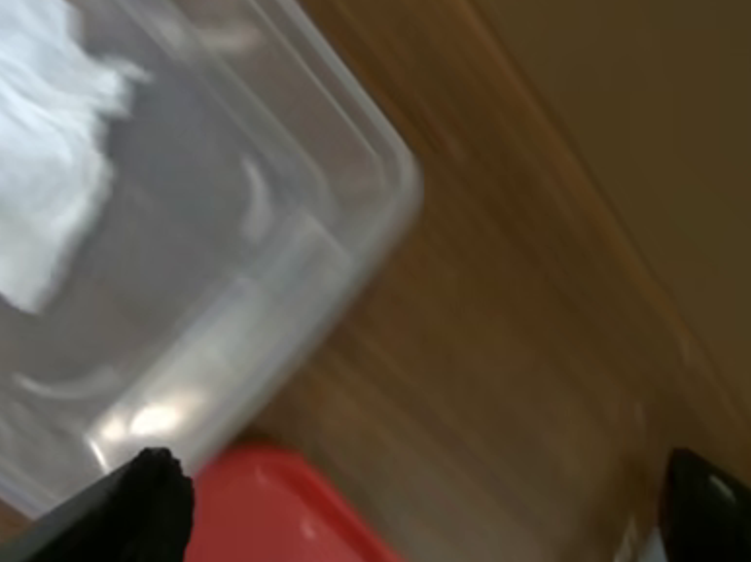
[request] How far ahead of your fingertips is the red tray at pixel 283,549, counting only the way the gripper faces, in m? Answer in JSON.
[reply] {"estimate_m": 0.159}
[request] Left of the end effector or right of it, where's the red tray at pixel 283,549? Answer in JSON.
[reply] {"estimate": "left"}
